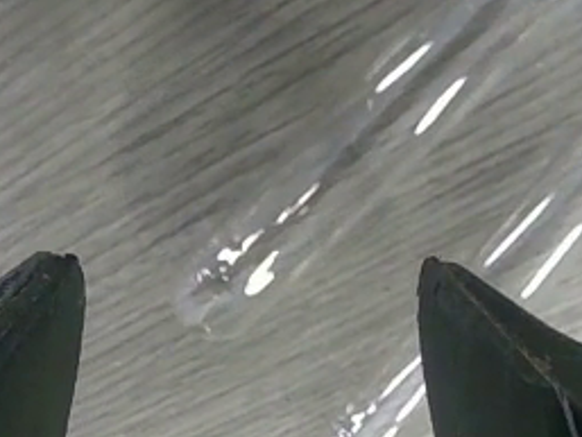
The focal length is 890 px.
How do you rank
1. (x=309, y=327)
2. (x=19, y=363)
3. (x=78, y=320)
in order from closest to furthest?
(x=19, y=363), (x=78, y=320), (x=309, y=327)

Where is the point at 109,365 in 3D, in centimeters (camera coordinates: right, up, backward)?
(-3.9, -3.1, -19.0)

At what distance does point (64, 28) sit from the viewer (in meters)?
0.15

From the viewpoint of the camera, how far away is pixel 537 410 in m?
0.09

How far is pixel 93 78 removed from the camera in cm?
15.9

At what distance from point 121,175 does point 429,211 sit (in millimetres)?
58

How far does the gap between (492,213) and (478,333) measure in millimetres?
57

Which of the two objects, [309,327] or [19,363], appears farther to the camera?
[309,327]

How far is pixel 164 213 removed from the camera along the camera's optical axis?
0.17 m

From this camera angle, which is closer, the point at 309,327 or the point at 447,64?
the point at 447,64

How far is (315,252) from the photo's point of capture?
17.3 centimetres

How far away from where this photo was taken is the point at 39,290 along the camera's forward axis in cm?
12.4

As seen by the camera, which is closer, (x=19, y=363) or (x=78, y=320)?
(x=19, y=363)

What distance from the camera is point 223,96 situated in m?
0.16

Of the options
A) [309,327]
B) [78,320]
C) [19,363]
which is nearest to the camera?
[19,363]

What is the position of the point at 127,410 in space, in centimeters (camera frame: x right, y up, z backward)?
(-3.6, -4.2, -19.5)

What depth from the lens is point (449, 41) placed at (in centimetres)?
15.1

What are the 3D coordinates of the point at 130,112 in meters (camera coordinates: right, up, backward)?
(-0.030, 0.020, -0.162)

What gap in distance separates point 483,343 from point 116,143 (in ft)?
0.27

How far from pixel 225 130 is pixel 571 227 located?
2.62 inches

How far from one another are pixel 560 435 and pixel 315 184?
8.9cm

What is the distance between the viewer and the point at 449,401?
129 mm

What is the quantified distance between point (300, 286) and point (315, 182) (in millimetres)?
23
